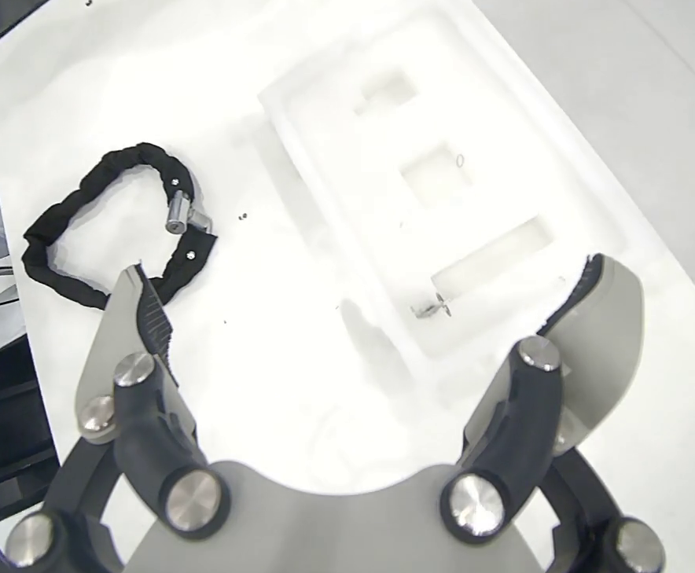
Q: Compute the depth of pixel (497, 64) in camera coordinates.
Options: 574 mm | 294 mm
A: 294 mm
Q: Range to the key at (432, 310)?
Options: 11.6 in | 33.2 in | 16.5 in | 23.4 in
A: 11.6 in
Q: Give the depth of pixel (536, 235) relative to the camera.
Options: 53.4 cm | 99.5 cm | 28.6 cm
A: 28.6 cm
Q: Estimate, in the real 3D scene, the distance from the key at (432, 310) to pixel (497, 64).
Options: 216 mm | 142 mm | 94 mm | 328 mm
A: 216 mm
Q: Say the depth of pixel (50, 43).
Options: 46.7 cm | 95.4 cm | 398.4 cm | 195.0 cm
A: 46.7 cm
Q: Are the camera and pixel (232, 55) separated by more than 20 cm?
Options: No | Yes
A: Yes
